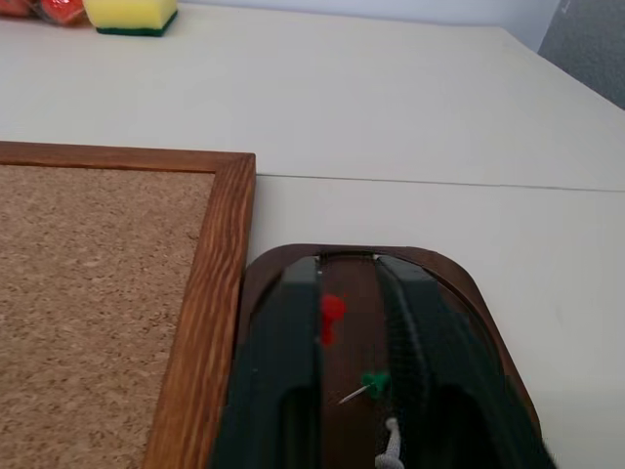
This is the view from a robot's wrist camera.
Can you tell if the small reddish-brown tray at pixel x=460, y=294 is more than 7 centimetres away from the camera? Write 1 for yes and 0 for no.
1
what is distance of pixel x=190, y=284 to the camera
13.2 centimetres
i need the depth for pixel x=303, y=169
22.5 centimetres
Depth of pixel x=42, y=233 from the viewer?
14.9 centimetres
